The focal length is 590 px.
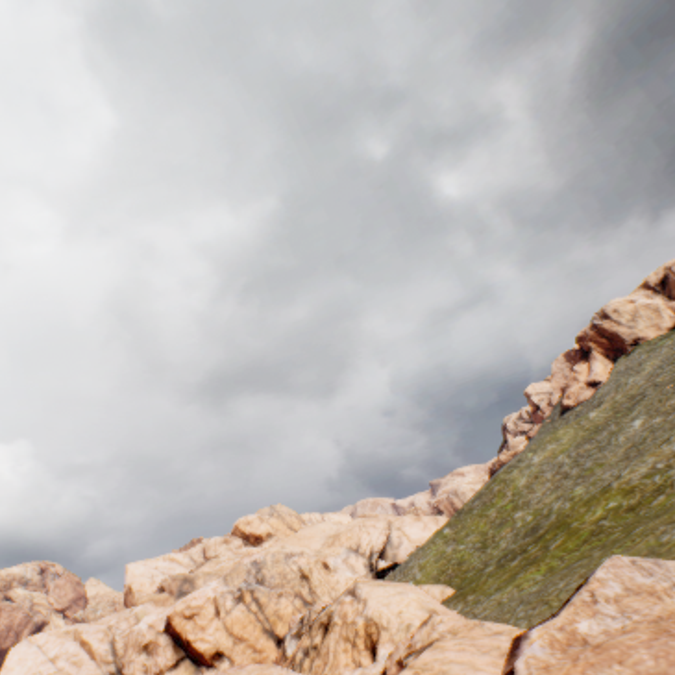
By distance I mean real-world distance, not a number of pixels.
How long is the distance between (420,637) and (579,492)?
47.0 metres

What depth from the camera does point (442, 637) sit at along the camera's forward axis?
23283 millimetres

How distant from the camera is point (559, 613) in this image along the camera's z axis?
52.5 feet

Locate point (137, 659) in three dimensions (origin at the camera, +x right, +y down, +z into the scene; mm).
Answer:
(-25610, 41312, 71278)

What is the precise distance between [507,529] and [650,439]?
19490mm

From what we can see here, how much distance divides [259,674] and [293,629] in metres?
34.6

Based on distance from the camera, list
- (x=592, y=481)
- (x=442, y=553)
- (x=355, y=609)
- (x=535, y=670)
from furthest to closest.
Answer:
(x=442, y=553), (x=592, y=481), (x=355, y=609), (x=535, y=670)

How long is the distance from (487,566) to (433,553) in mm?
16699

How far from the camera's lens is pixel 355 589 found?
38.3 m

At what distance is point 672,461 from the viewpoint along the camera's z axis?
50838 mm

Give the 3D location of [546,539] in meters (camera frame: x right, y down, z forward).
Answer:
(18.15, 18.03, 51.98)

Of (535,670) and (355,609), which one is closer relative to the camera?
(535,670)

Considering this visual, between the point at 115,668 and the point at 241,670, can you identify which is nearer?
the point at 241,670

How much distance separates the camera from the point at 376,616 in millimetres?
34311

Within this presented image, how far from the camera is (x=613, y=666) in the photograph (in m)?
11.6

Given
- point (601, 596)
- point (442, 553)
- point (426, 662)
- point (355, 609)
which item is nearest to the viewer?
point (601, 596)

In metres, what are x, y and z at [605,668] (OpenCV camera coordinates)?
(5.25, 6.61, 11.58)

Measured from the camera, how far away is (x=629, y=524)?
137 feet

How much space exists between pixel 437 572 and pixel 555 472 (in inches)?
837

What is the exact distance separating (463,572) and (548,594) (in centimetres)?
3951

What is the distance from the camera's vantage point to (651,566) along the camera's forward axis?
57.2ft

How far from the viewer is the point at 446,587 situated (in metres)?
60.2
